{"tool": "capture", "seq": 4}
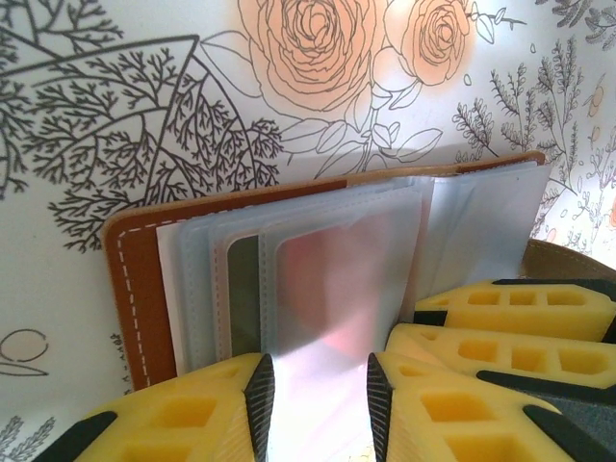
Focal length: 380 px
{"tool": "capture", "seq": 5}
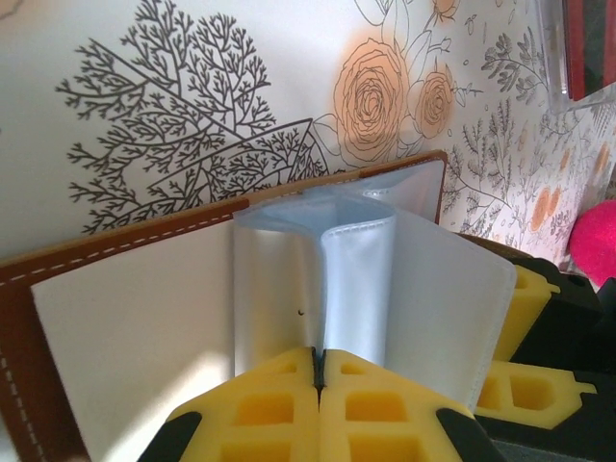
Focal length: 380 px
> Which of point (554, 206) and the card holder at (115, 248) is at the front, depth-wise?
card holder at (115, 248)
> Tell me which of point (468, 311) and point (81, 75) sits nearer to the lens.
point (81, 75)
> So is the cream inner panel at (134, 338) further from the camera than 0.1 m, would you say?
No
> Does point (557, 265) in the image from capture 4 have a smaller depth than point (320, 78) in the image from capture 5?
No
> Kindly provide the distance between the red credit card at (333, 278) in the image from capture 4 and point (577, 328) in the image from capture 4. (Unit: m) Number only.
0.075
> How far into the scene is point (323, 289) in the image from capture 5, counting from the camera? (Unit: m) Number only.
0.097
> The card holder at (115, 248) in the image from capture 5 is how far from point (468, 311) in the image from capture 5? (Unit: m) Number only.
0.089
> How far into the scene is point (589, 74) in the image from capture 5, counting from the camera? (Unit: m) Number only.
0.235
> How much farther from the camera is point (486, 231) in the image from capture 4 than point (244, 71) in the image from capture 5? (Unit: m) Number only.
0.057
